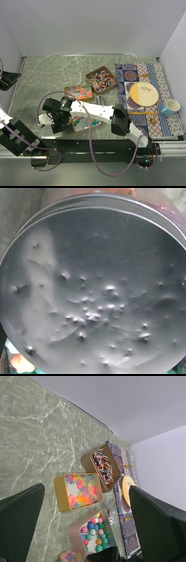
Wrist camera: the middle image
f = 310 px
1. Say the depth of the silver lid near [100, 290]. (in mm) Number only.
114
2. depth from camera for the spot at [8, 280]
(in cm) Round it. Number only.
12
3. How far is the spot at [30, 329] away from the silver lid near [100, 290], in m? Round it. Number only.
0.03
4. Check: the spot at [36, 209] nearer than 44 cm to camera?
Yes.
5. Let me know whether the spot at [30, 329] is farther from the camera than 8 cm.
Yes.
